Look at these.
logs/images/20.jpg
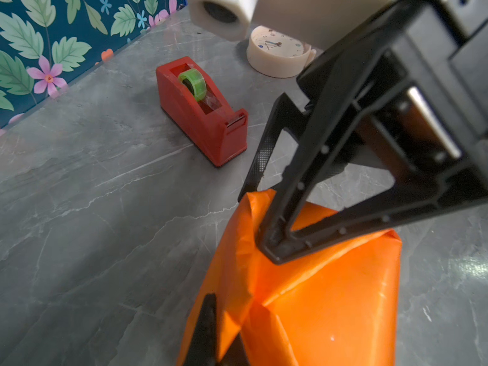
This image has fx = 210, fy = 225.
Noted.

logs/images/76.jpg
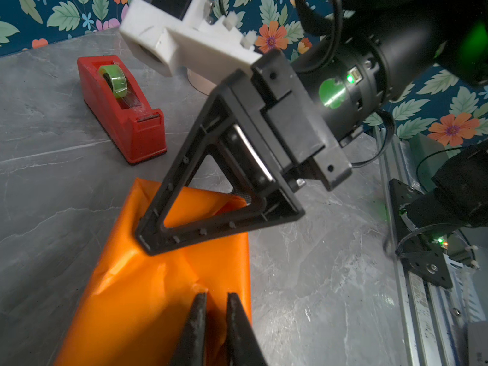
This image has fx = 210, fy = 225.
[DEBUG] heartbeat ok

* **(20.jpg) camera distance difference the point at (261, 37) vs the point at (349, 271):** 0.333 meters
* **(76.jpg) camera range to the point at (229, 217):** 0.102 meters
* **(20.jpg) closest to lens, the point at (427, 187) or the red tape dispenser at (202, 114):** the point at (427, 187)
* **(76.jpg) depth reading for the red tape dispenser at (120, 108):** 0.268 meters
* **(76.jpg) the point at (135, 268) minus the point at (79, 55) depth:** -0.281 meters
